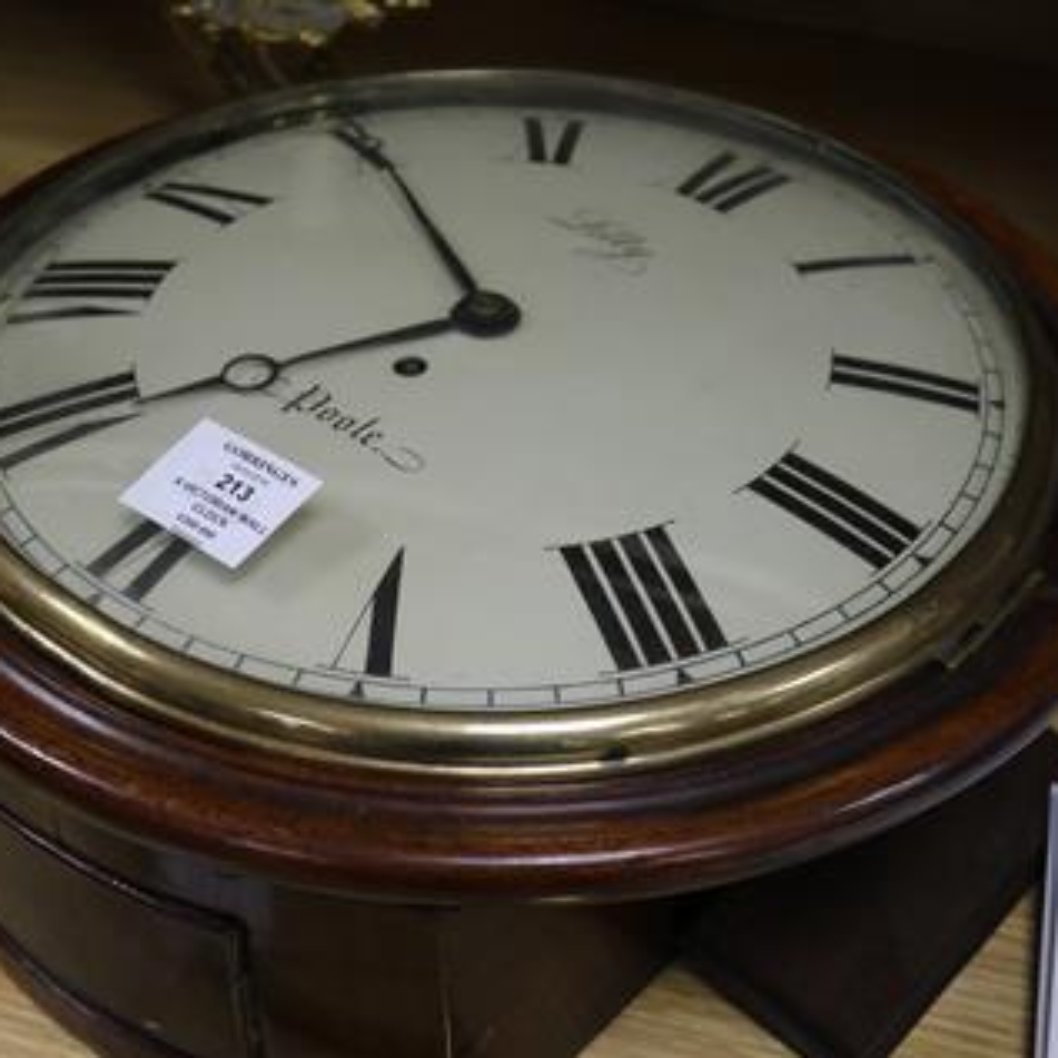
what is distance of the wall clock at x=482, y=565 to the camera
Answer in a sentence.
That's 82.8 centimetres.
Roughly how far is the clock hand at x=278, y=365 from the brass clock bezel at x=498, y=732 in the actual scene? Tell me briefly.
~16.7 centimetres
Does the camera see the brass clock bezel from a shorter distance than the surface at x=735, y=228? Answer yes or no.
Yes
Can you measure the white enamel clock dial at x=495, y=395 to the wall clock at x=482, y=565? Answer in a sentence.
My estimate is 7.5 centimetres.
What is the depth value of the white enamel clock dial? Tell me briefly.
Roughly 88.5 centimetres.
quick check: the surface at x=735, y=819 or the surface at x=45, y=295 closer to cam? Answer in a sentence.
The surface at x=735, y=819 is closer to the camera.
